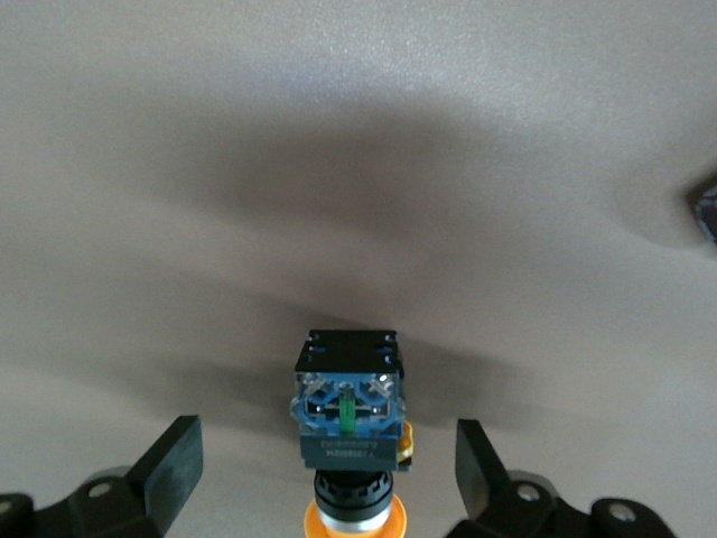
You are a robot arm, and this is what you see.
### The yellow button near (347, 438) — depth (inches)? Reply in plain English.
From the viewpoint of this photo, the yellow button near (347, 438) is 5.6 inches away.

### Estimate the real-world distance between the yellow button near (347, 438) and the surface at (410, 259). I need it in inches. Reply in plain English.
The yellow button near (347, 438) and the surface at (410, 259) are 2.5 inches apart.

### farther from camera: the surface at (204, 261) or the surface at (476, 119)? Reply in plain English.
Of the surface at (204, 261) and the surface at (476, 119), the one sitting further away is the surface at (204, 261).

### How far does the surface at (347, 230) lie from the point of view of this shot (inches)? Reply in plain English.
The surface at (347, 230) is at a depth of 5.7 inches.

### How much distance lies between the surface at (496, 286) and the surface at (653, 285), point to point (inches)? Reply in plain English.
The real-world distance between the surface at (496, 286) and the surface at (653, 285) is approximately 2.1 inches.

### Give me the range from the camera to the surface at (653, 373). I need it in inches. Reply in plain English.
The range from the camera to the surface at (653, 373) is 6.2 inches.

